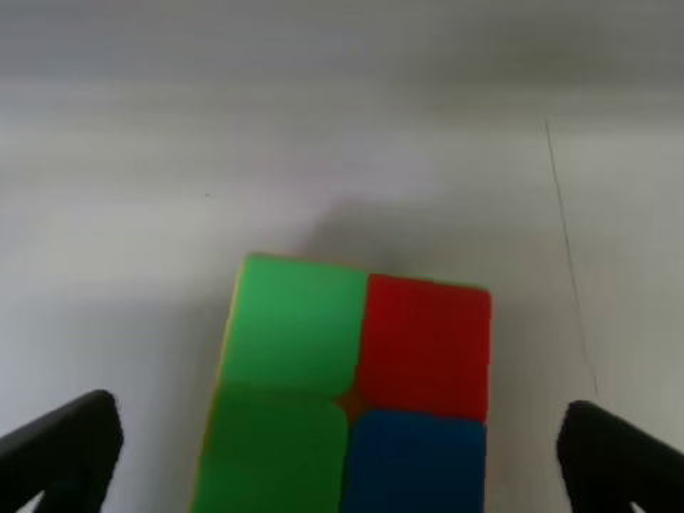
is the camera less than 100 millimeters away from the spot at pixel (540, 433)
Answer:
No
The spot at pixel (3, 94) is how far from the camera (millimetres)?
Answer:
156 millimeters
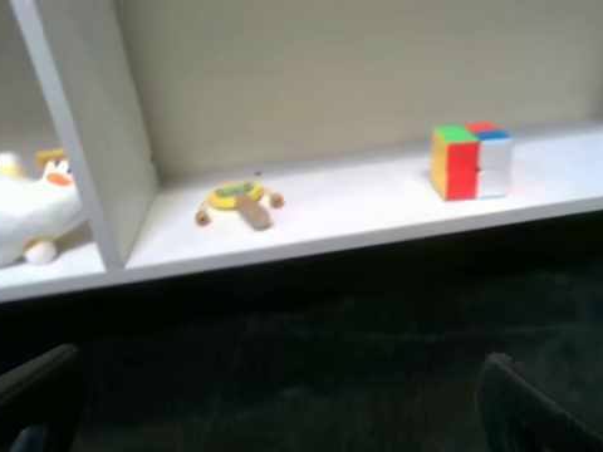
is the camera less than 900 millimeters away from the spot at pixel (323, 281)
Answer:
Yes
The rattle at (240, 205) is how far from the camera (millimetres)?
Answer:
354 millimeters
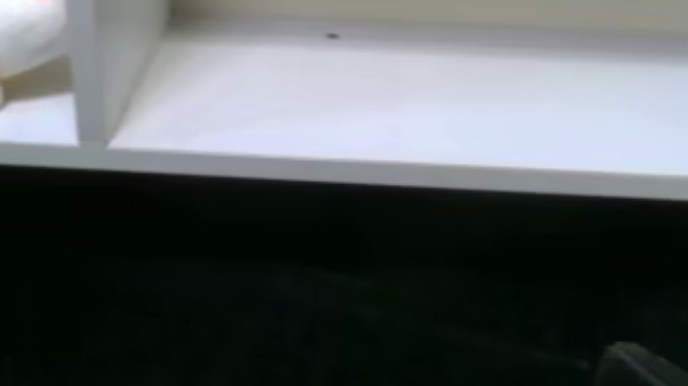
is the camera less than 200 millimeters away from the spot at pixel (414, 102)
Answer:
No
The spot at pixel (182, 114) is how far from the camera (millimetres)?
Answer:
330 millimeters
